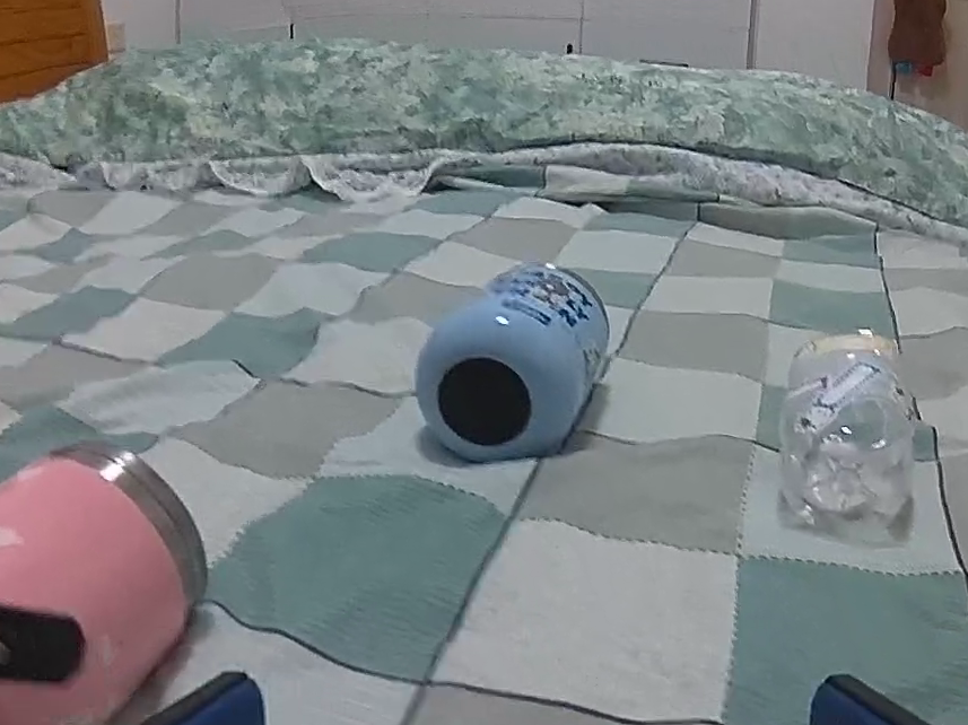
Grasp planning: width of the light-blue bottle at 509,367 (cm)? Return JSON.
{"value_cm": 8.0}

